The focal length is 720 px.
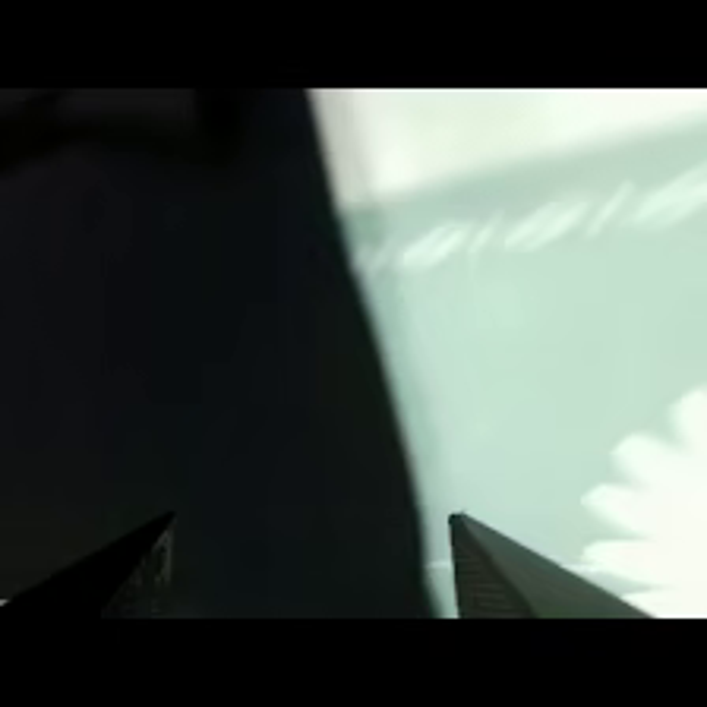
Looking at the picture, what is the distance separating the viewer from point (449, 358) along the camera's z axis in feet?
0.806

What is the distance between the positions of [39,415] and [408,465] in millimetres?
171

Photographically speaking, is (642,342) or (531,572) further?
(642,342)

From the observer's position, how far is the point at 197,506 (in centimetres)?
31.4

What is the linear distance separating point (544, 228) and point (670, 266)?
0.118ft

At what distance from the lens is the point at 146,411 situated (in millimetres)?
308

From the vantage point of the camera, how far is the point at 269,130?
0.809ft

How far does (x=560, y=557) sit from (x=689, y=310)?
3.77 inches

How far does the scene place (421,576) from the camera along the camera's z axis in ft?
0.936

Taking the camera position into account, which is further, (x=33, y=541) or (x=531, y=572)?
(x=33, y=541)

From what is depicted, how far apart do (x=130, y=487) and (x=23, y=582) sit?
0.078 metres

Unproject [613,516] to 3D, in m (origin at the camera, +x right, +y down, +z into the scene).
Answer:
(0.101, 0.040, 0.237)

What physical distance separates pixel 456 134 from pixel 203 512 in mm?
185

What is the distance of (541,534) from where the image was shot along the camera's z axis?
0.830 ft

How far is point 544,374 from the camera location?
0.760 feet

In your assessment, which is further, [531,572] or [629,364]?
[629,364]

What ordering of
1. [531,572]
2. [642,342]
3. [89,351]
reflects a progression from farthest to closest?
[89,351] → [642,342] → [531,572]

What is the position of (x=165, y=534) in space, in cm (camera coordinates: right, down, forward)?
(-3.5, 3.6, 18.1)

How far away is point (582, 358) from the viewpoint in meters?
0.224

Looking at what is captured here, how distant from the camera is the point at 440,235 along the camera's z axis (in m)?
0.231

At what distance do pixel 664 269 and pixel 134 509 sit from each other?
0.770 ft

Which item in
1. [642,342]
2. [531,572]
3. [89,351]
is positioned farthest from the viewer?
[89,351]

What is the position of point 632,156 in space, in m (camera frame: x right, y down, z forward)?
(0.088, -0.064, 0.197)
